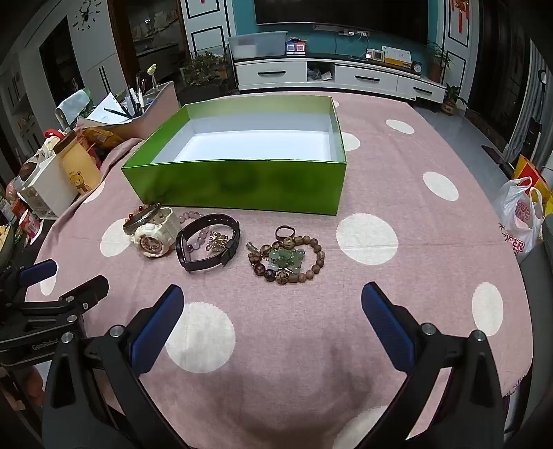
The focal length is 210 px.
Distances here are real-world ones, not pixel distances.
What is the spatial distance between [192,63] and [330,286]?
2.11 metres

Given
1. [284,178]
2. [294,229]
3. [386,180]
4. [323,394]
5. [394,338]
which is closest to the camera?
[394,338]

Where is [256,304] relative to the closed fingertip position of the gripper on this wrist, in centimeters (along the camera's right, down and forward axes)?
(-1.7, 3.6, 5.3)

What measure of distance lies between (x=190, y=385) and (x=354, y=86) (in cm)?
204.8

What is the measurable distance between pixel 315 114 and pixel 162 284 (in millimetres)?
343

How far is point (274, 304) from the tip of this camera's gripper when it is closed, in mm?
63

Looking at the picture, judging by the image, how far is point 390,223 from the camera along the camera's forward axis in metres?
0.22

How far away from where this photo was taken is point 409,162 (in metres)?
0.29

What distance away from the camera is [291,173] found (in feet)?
0.65

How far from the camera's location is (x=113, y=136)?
385 millimetres

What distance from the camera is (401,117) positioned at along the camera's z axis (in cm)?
41.2

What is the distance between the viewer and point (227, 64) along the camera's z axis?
1496 millimetres

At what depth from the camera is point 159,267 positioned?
21.2 centimetres

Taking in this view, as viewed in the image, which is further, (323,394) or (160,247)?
(160,247)

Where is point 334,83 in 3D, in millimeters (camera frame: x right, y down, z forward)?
(521, -1206, 1483)

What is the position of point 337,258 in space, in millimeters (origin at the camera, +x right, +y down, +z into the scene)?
(64, 34, 205)

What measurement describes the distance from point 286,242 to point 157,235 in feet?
0.44

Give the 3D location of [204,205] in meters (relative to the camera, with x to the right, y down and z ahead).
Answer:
(-0.087, -0.024, 0.258)

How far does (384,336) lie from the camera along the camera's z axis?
77 millimetres

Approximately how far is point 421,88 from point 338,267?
2.18m

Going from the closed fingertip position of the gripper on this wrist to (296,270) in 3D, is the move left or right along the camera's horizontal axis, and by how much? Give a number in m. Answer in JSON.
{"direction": "right", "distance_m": 0.020}

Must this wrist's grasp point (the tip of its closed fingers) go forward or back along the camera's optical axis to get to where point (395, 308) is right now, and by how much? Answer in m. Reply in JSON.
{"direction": "back", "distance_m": 0.052}

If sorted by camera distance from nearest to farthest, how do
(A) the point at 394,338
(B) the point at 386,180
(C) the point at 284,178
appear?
1. (A) the point at 394,338
2. (C) the point at 284,178
3. (B) the point at 386,180

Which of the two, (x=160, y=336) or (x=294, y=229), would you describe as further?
(x=294, y=229)

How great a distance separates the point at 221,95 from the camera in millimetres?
1517

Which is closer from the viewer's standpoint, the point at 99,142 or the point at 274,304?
the point at 274,304

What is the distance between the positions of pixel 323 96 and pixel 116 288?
41.1 cm
